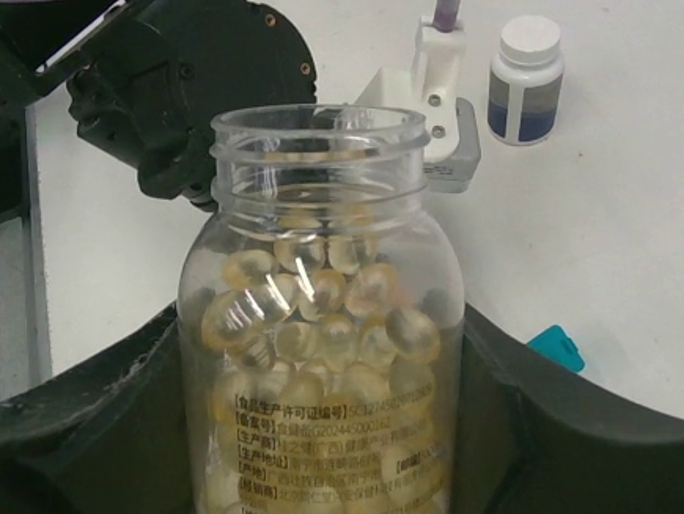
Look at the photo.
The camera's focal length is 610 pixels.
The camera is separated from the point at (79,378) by 9.0 cm.
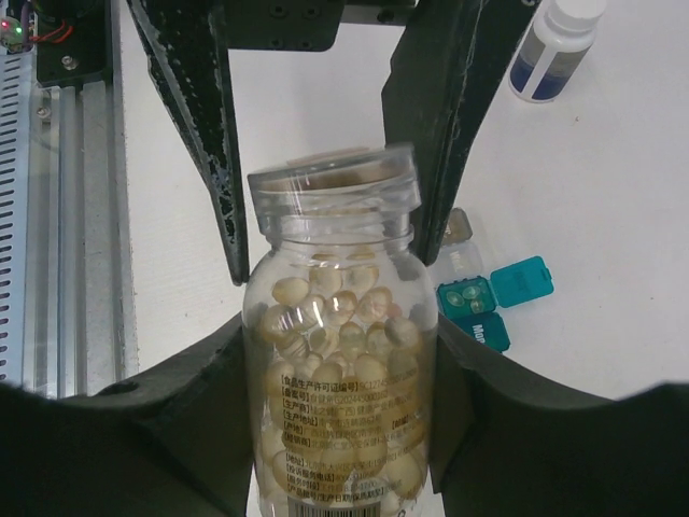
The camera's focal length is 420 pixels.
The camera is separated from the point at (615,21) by 42.0 cm.
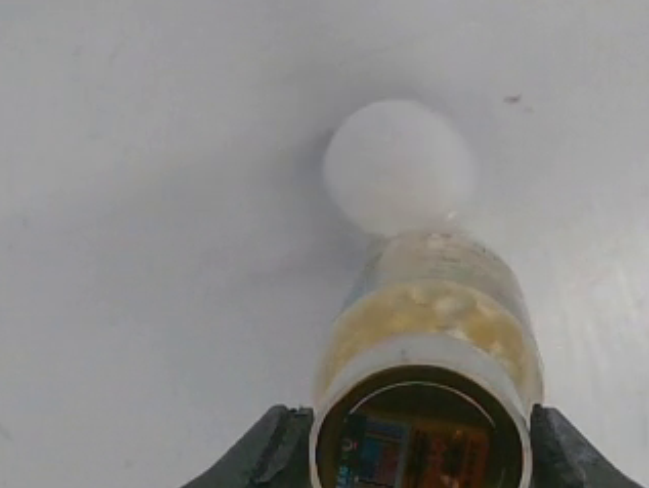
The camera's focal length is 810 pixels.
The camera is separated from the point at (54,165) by 34.3 cm.
